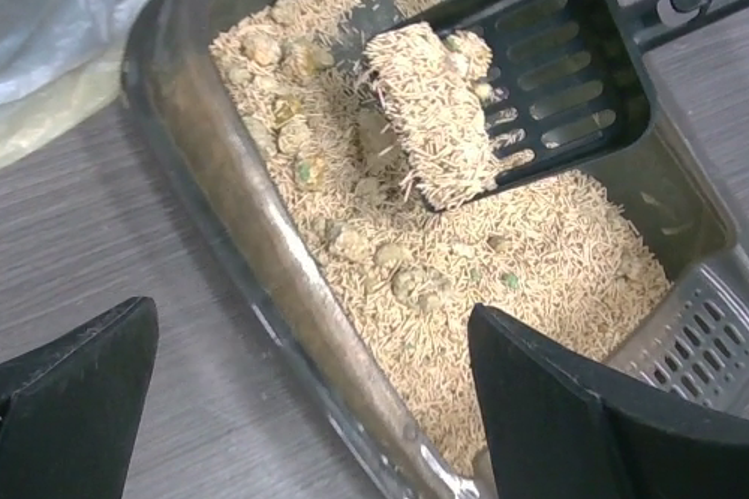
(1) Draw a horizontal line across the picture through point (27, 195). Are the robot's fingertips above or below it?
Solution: Below.
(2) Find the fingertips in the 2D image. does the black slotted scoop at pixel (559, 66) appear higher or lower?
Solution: Higher.
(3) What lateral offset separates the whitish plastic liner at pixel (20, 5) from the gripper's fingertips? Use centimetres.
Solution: Left 13.4 centimetres.
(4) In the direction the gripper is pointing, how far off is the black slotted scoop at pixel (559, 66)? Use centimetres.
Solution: 16.0 centimetres.
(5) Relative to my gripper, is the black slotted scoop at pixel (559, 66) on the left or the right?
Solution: Right.
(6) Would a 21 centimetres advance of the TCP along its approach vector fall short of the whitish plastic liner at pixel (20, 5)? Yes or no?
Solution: No.
